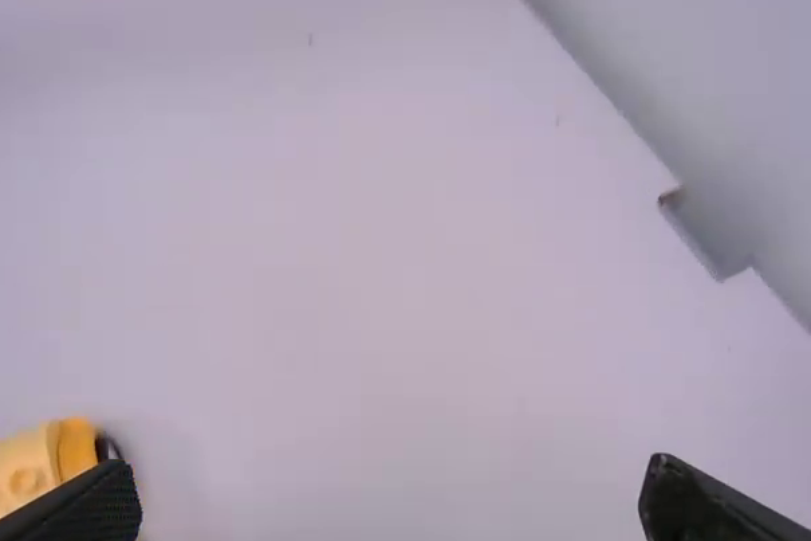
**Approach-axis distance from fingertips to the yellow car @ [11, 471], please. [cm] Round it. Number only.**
6

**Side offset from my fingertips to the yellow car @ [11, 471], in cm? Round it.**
left by 13

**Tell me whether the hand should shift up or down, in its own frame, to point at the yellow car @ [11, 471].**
down

